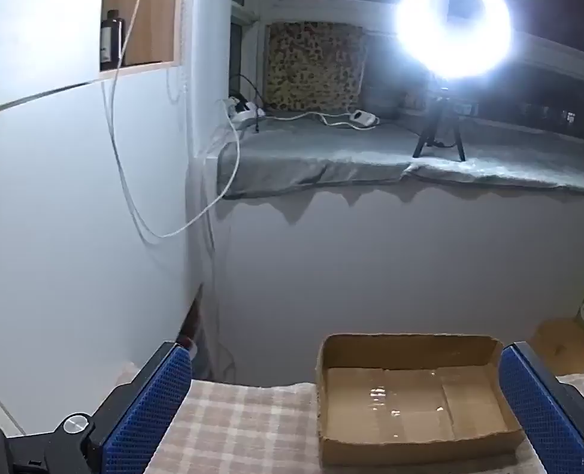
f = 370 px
Prompt: Check whether the distance from the camera to the spot at pixel <215, 462> is below 500 millimeters. Write 1 for yes and 0 for no.
Response: 1

Prompt: What's the camera depth reading for the spot at pixel <49, 212>?
Response: 335 millimeters

Prompt: Check whether the distance from the camera to the spot at pixel <522, 26> exceeds 2000 millimeters. Write 1 for yes and 0 for no.
Response: 0

Prompt: How far back is the spot at pixel <395, 306> relative to the spot at pixel <189, 29>, as seen by the camera?
Response: 266 millimeters

Prompt: Tell me: the spot at pixel <525, 196> or the spot at pixel <76, 23>, which is nearer the camera?
Response: The spot at pixel <76, 23>

